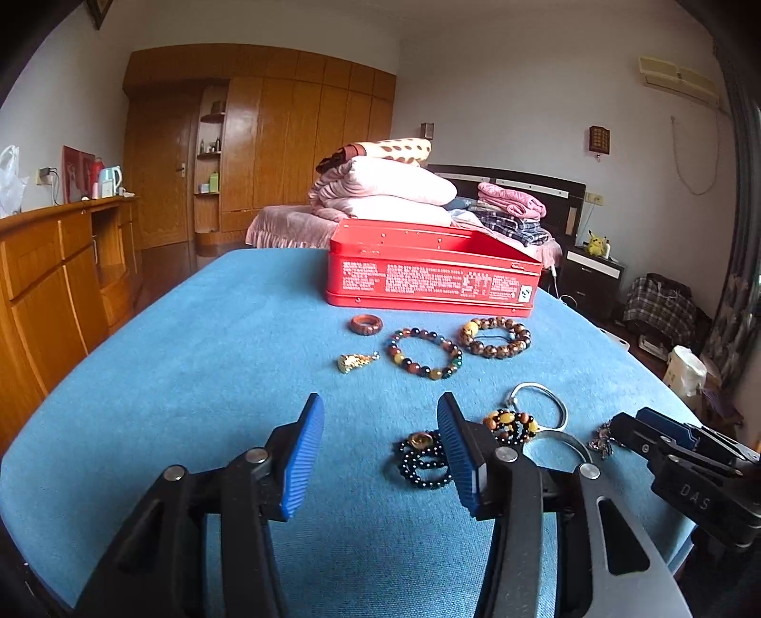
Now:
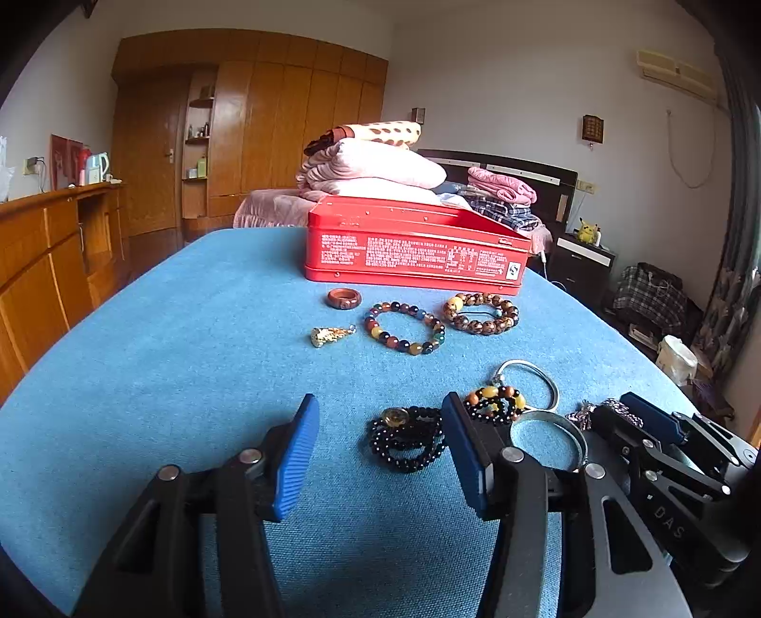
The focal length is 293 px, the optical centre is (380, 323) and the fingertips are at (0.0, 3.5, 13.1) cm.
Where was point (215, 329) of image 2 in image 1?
[244, 354]
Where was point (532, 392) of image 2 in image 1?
[543, 412]
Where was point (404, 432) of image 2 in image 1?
[429, 453]
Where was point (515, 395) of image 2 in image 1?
[530, 421]
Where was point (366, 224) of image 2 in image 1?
[385, 252]
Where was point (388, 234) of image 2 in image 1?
[407, 261]
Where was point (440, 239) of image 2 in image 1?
[455, 265]
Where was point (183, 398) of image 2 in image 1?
[218, 421]
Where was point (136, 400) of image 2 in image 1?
[171, 423]
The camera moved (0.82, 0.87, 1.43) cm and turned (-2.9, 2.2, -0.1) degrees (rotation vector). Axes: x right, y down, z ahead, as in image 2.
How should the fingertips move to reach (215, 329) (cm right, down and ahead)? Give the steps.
Match in image 1: (244, 354)
Lens distortion: too large to triangulate
Depth by eye ~ 18.8 cm
Right of the camera ~ -12.0 cm
Down from the camera ~ 0.4 cm
From the fingertips = (right, down, depth) - fingertips = (-12.0, 0.4, 18.8) - (0.0, 3.5, 13.1) = (-12.0, -3.1, 5.7) cm
Would the fingertips close on that exact spot? no
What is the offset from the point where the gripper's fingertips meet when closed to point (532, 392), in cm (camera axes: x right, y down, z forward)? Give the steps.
Match in image 1: (543, 412)
Lens distortion: too large to triangulate
Depth by eye ~ 16.3 cm
Right of the camera ~ 9.6 cm
Down from the camera ~ 4.3 cm
From the fingertips = (right, down, depth) - fingertips = (9.6, 4.3, 16.3) - (0.0, 3.5, 13.1) = (9.6, 0.8, 3.2) cm
Would the fingertips close on that exact spot? no
